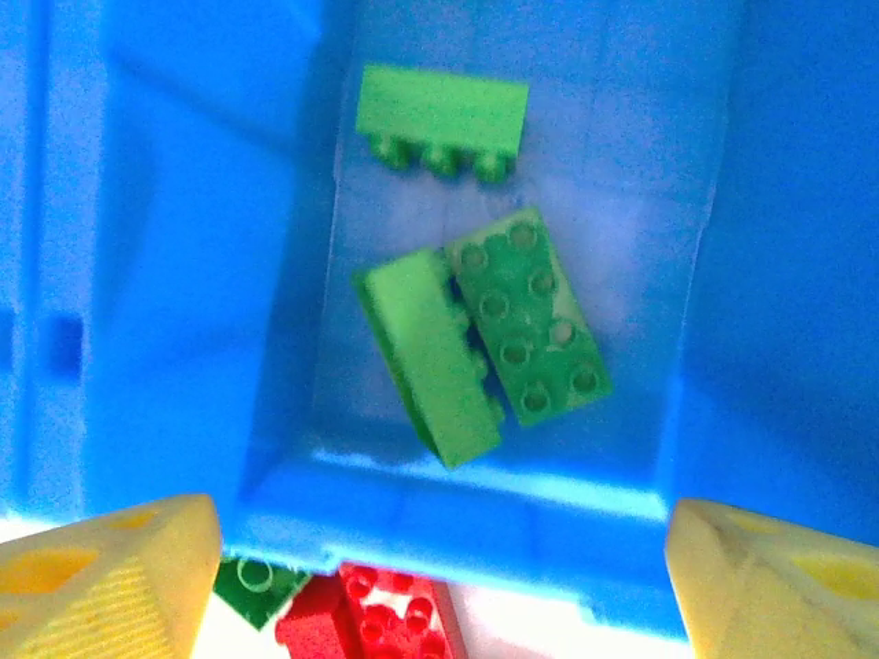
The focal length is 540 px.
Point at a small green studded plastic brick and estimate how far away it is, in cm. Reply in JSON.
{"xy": [514, 284], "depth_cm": 16.4}
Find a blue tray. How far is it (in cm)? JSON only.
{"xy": [197, 199], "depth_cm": 11.3}
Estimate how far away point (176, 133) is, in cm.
10.3
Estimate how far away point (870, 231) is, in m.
0.099
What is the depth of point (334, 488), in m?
0.168
